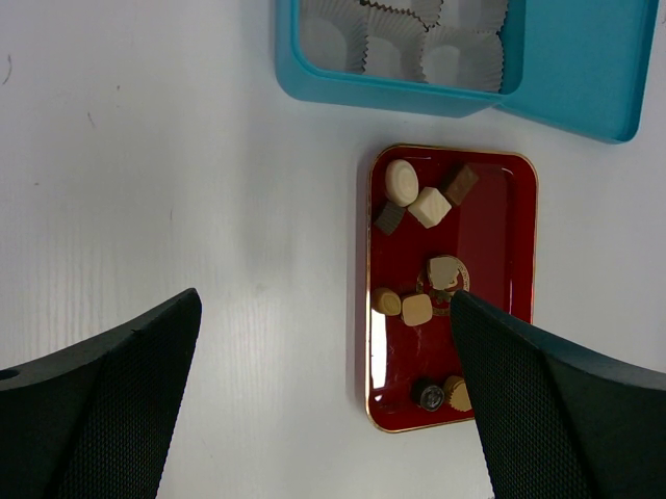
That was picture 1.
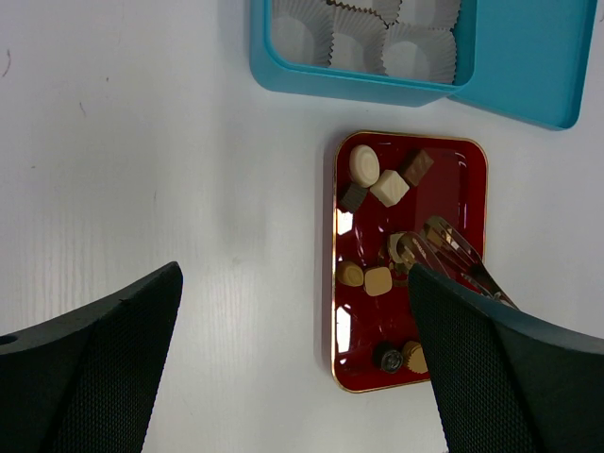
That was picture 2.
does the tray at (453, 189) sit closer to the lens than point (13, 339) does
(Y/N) N.
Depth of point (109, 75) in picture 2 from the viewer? The range from the camera to point (109, 75) in picture 2 is 0.279 m.
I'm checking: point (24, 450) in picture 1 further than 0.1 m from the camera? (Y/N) N.
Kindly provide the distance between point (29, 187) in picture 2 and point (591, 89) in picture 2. The estimated distance from point (591, 89) in picture 2 to point (29, 187) in picture 2 is 0.582 m.
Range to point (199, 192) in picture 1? From where the picture was taken, point (199, 192) in picture 1 is about 0.299 m away.
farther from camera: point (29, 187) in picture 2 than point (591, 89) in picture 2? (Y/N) N.
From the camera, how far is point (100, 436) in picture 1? Point (100, 436) in picture 1 lies at roughly 0.084 m from the camera.
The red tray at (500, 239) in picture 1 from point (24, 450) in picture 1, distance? Straight-line distance, the red tray at (500, 239) in picture 1 to point (24, 450) in picture 1: 0.381 m.
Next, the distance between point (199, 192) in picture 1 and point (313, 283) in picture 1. Measured in 3D, the distance from point (199, 192) in picture 1 to point (313, 283) in picture 1 is 0.112 m.
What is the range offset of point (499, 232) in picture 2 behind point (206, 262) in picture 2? Depth-wise, point (499, 232) in picture 2 exceeds point (206, 262) in picture 2 by 0.095 m.
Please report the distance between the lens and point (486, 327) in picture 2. The camera sees point (486, 327) in picture 2 at a depth of 0.089 m.
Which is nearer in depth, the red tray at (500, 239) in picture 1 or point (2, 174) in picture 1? Of the red tray at (500, 239) in picture 1 and point (2, 174) in picture 1, the camera is closer to point (2, 174) in picture 1.
